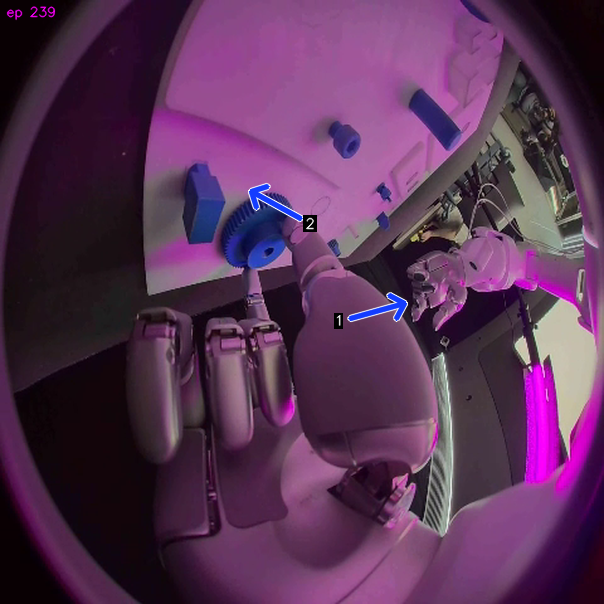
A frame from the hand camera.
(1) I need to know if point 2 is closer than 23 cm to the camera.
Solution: yes
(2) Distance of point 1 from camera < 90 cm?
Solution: no
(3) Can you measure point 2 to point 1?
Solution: 264 cm
